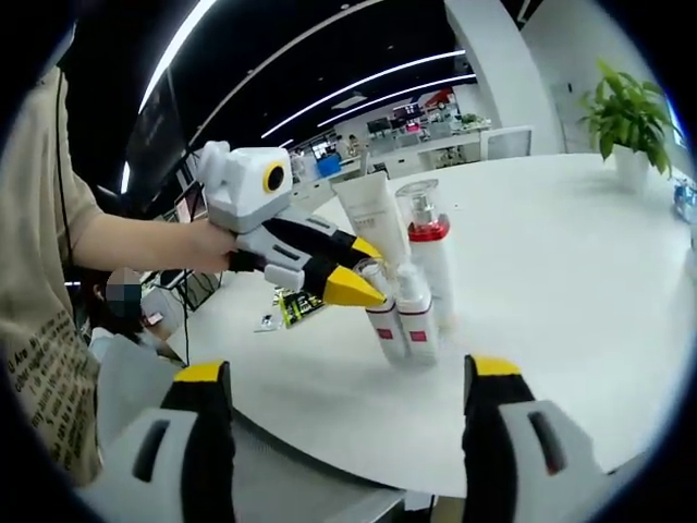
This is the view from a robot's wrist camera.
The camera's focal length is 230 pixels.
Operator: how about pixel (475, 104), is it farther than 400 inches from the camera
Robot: No
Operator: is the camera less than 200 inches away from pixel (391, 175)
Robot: Yes
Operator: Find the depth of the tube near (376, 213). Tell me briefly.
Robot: Maybe 8.7 inches.
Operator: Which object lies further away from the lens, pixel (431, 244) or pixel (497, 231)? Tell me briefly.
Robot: The farther one is pixel (497, 231).
